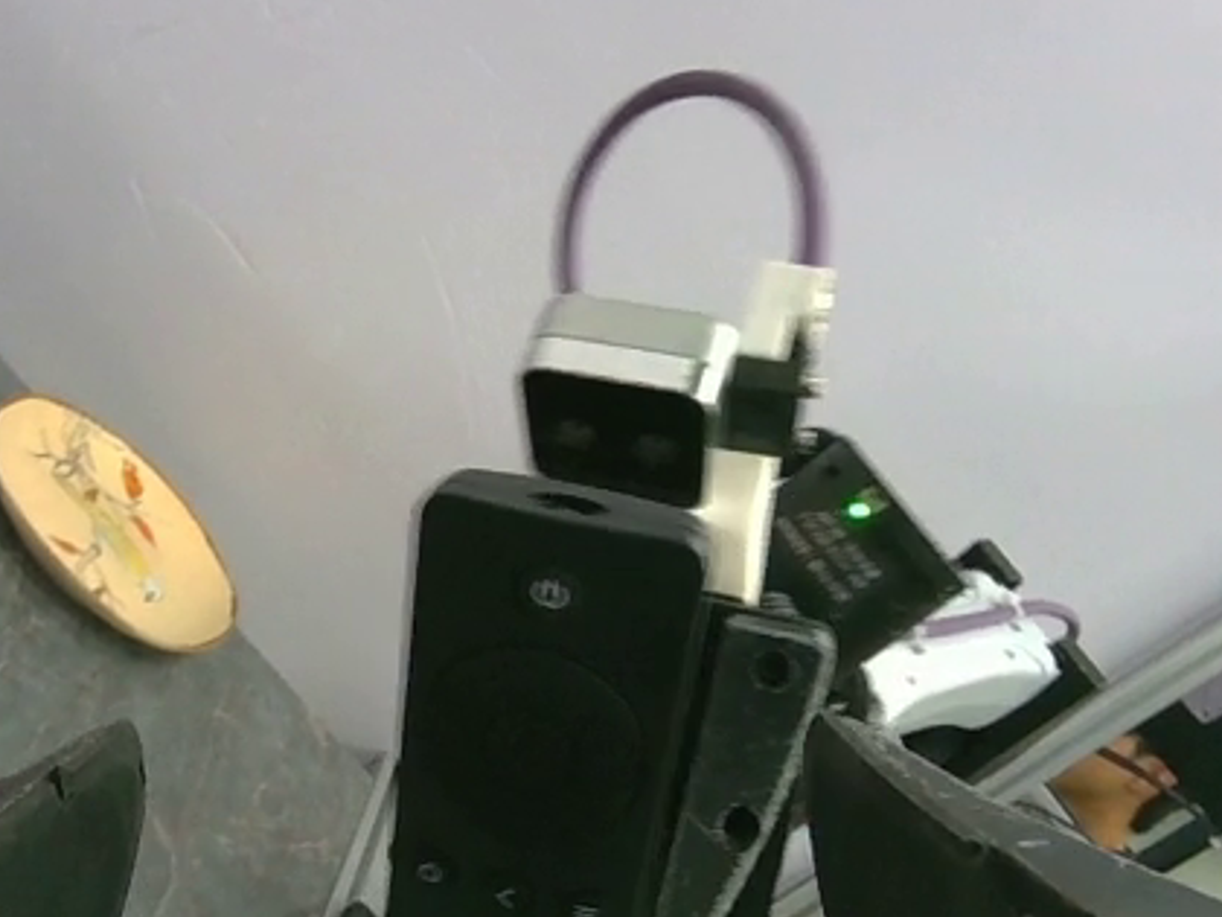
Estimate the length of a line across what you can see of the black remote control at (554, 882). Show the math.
Physical size ~ 3.8 cm
Opposite edges: (394, 866), (654, 892)
Size in the image = sqrt((654 - 394)**2 + (892 - 866)**2) = 261 px
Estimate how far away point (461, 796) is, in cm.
16.1
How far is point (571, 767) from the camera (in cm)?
15.5
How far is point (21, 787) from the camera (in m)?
0.114
